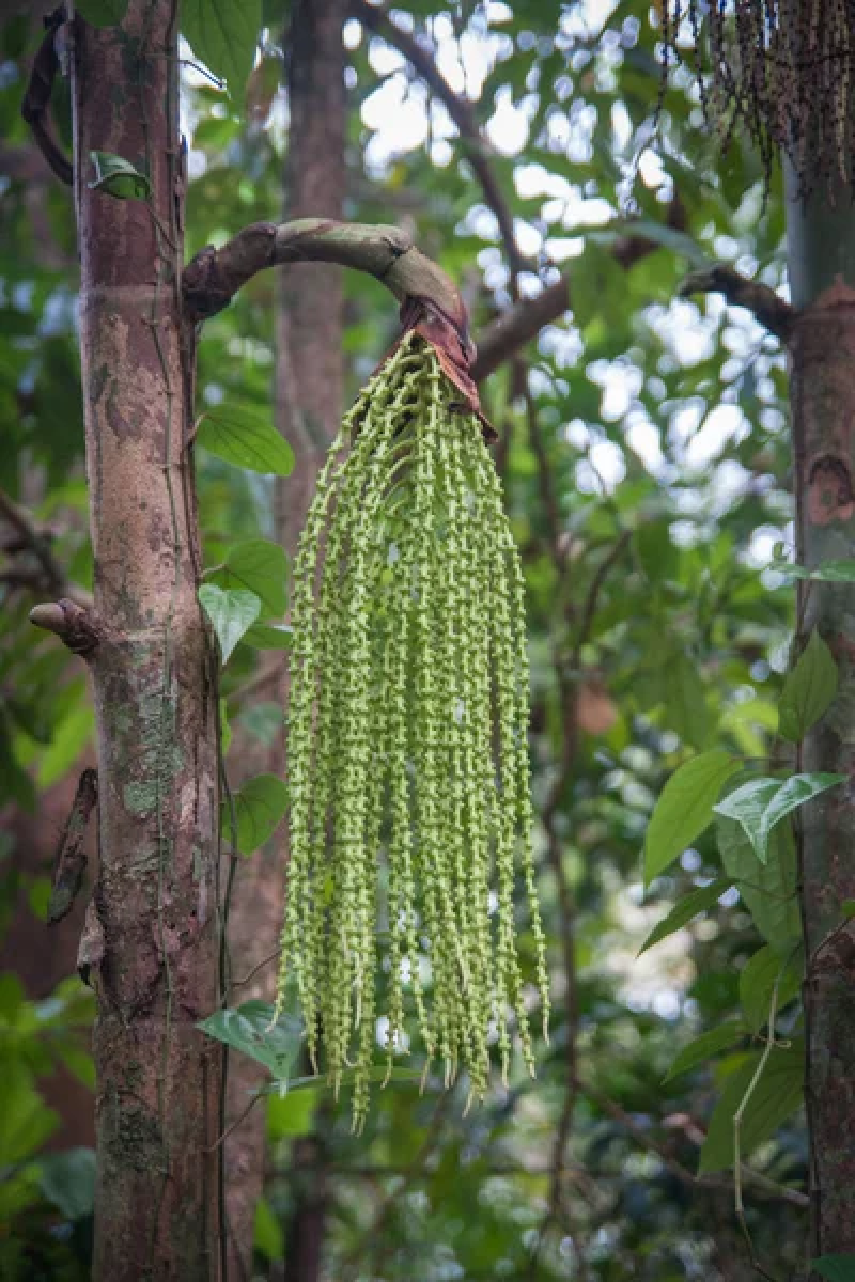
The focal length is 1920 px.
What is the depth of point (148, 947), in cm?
147.7
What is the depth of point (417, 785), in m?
1.402
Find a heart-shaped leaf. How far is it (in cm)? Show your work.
Location: (229, 614)
Endpoints: (223, 588), (227, 661)
Apparent size = sqrt((227 - 223)**2 + (661 - 588)**2) = 73 px
True size ~ 5.5 cm
Depth = focal length * true size / apparent size = 1920 * 5.5 / 73 = 144.7 cm
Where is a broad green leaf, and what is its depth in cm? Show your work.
Location: (764, 881)
Endpoints: (727, 785), (791, 947)
Apparent size = sqrt((791 - 727)**2 + (947 - 785)**2) = 174 px
True size ~ 15.7 cm
Depth = focal length * true size / apparent size = 1920 * 15.7 / 174 = 173.2 cm
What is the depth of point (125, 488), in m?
1.521
